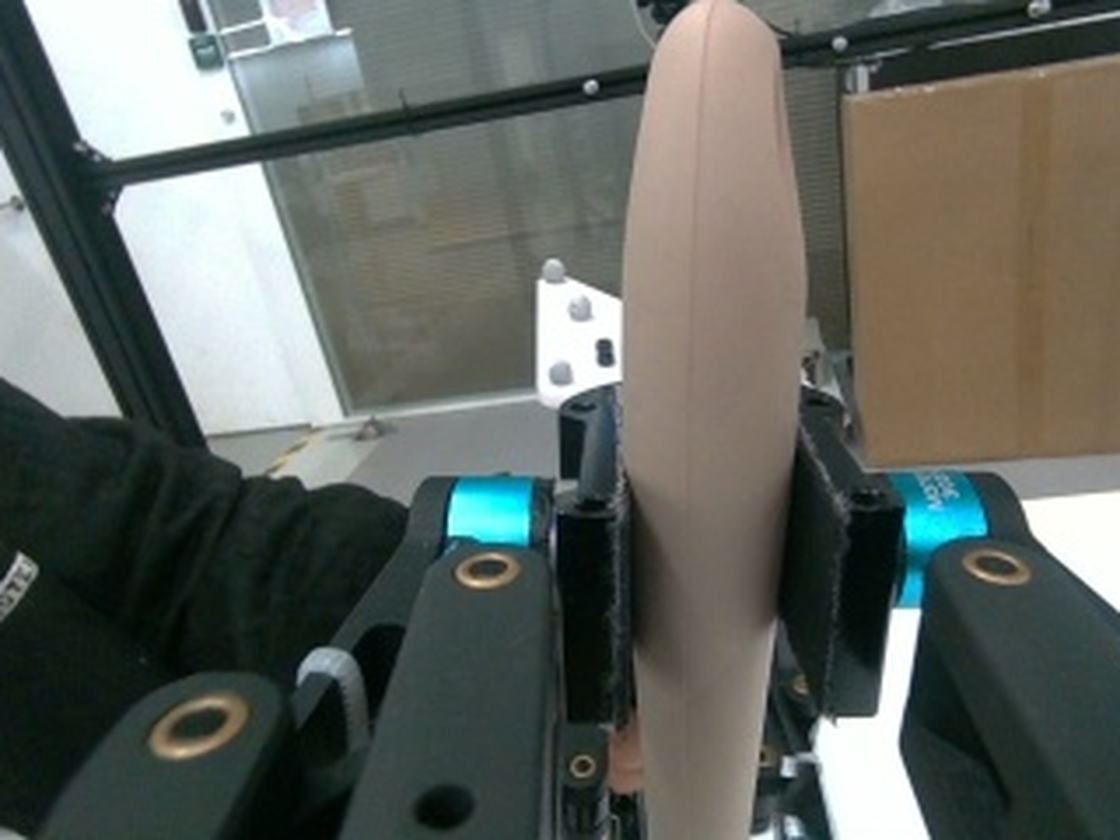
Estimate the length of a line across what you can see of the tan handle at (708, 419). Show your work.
Real span ≈ 2.0 cm
Edge pixels: (624, 418), (795, 422)
Apparent span = √((795 − 624)² + (422 − 418)²) = 171 px
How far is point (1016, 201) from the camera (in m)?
1.580
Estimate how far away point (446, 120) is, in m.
0.911
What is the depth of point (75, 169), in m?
0.712
